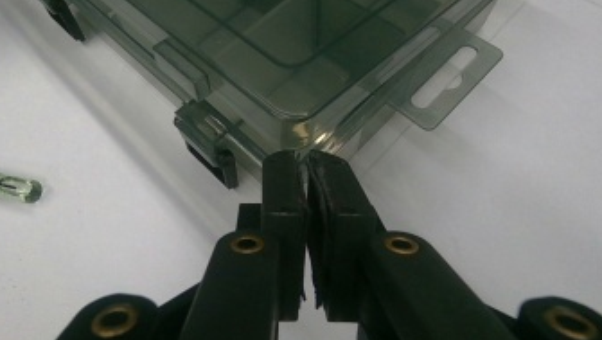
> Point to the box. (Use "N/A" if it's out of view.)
<277, 20>
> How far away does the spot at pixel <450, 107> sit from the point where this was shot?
about 13.0 centimetres
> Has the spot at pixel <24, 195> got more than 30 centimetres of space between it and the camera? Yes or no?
no
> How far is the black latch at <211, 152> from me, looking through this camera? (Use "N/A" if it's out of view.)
about 13.3 centimetres
